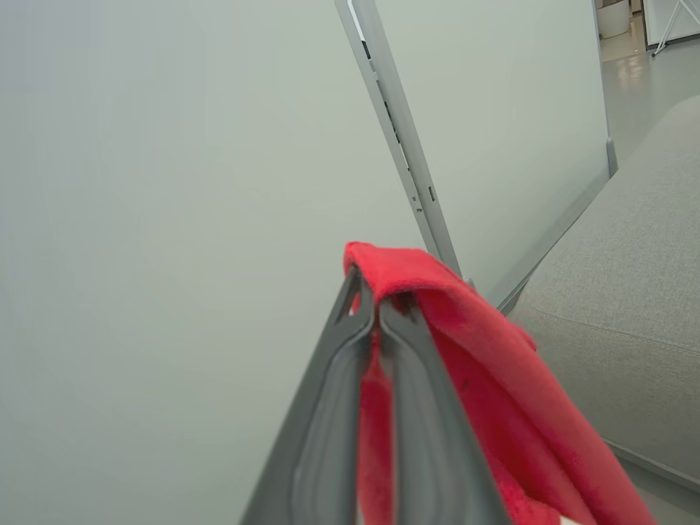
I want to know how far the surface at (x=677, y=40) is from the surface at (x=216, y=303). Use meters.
Around 4.543 meters.
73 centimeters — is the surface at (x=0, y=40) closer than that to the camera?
Yes.
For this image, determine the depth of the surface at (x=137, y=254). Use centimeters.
Around 47.5 centimeters.
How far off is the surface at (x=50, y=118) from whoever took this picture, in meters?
Around 0.395 meters.
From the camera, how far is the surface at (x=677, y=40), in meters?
Around 2.945 meters.
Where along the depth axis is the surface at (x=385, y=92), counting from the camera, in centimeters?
Around 68.6 centimeters.
